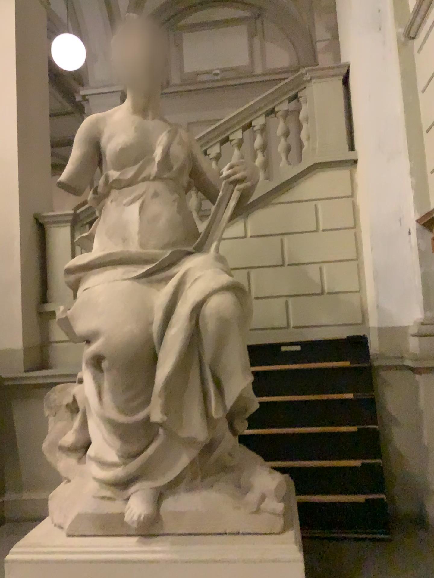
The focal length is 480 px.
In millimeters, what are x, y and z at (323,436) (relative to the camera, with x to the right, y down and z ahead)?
(859, 1228, 3865)

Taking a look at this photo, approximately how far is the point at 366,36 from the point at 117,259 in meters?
3.24

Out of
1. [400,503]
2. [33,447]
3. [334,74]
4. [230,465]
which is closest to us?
[230,465]

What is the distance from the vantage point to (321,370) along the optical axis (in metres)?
3.95

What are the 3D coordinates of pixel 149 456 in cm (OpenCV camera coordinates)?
(-36, 93, 257)

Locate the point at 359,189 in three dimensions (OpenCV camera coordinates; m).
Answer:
(1.29, -0.84, 4.33)

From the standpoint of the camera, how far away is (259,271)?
4.59 meters

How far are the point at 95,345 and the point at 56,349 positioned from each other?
234cm

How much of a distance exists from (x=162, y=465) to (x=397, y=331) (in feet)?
7.96

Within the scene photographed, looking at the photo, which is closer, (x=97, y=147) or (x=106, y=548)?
(x=106, y=548)

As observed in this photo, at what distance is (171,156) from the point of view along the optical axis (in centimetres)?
317

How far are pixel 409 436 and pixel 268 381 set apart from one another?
123 centimetres

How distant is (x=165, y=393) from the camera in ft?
7.85

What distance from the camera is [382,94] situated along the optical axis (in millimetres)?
4215

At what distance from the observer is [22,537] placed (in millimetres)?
2730

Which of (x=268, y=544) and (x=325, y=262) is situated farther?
(x=325, y=262)

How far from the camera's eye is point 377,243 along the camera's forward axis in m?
4.23

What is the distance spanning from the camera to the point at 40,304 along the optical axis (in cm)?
476

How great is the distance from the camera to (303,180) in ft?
15.2

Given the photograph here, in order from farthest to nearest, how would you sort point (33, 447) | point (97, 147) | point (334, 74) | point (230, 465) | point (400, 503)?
point (334, 74)
point (33, 447)
point (400, 503)
point (97, 147)
point (230, 465)

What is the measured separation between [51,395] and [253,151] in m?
3.00

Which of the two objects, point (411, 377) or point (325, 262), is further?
point (325, 262)

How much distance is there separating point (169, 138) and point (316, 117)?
2075 mm
